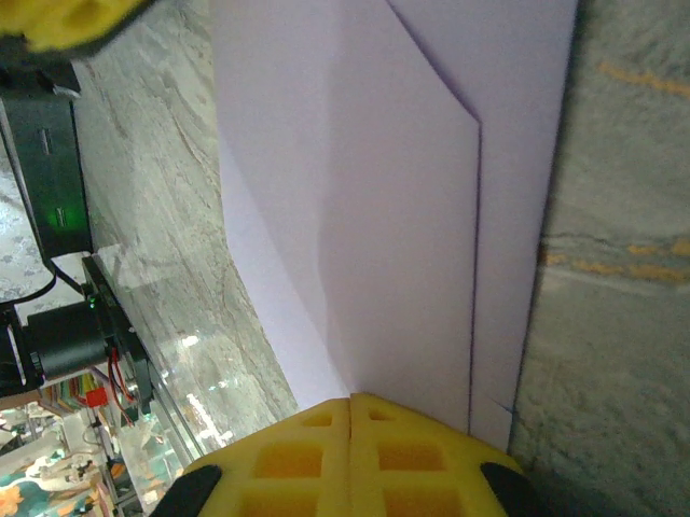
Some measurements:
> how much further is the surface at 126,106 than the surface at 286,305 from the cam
About 3.1 inches.
